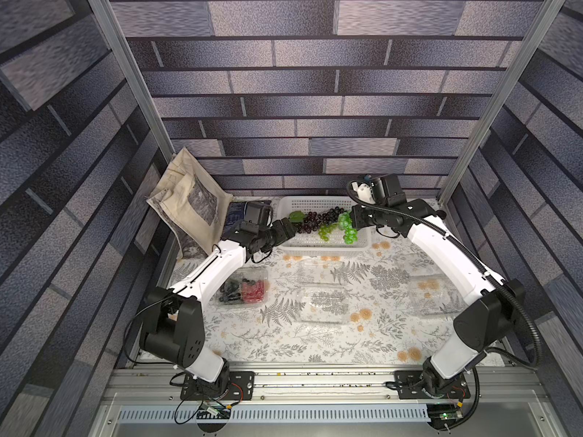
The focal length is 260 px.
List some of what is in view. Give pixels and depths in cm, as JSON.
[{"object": "dark blue grape bunch", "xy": [230, 290], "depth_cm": 87.9}, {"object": "clear plastic clamshell container", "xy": [245, 286], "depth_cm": 88.8}, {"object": "red grape bunch", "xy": [254, 293], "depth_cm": 86.7}, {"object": "beige canvas tote bag", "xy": [190, 204], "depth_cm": 94.6}, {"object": "circuit board left wires", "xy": [220, 408], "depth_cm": 72.9}, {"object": "aluminium rail base", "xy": [364, 401], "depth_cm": 74.9}]
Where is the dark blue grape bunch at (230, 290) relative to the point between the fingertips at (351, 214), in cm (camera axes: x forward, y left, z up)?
4.2, 39.3, -25.1
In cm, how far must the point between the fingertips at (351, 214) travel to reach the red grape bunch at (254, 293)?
40.6
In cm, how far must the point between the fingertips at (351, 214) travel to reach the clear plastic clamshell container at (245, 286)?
42.4
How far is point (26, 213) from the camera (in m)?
0.52
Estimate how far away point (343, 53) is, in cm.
82.2
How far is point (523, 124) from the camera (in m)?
0.81
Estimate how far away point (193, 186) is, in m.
0.94
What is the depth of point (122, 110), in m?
0.81
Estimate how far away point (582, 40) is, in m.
0.64
